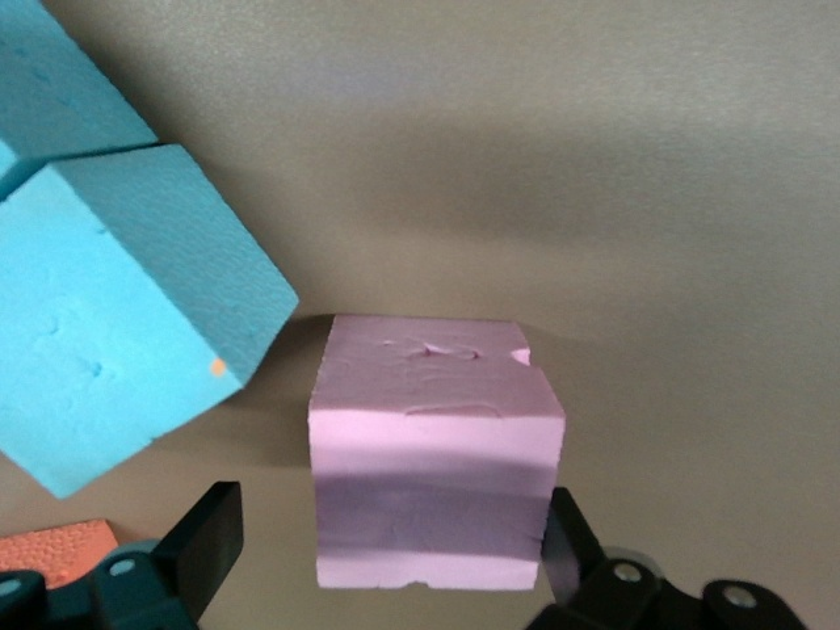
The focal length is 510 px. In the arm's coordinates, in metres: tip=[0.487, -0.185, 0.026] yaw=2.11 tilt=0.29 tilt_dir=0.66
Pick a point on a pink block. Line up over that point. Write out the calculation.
Pink block: pixel (433, 453)
Spot straight below the gripper: (392, 512)
Offset right in the image: about 0.012 m
Offset up in the image: about 0.042 m
Image right, in the arm's axes = (cos(yaw), sin(yaw)) = (cos(2.11), sin(2.11)) = (-0.513, 0.858)
Image up, in the arm's axes = (-sin(yaw), cos(yaw)) = (-0.858, -0.513)
Move = offset right * image right + offset up * image up = 0.012 * (-0.513, 0.858) + 0.042 * (-0.858, -0.513) = (-0.042, -0.011) m
New position = tip + move = (0.487, -0.185) + (-0.042, -0.011) = (0.445, -0.196) m
Distance to move = sqrt((-0.042)^2 + (-0.011)^2) = 0.043 m
Lined up already (within 0.02 m)? 0.043 >= 0.02, so no
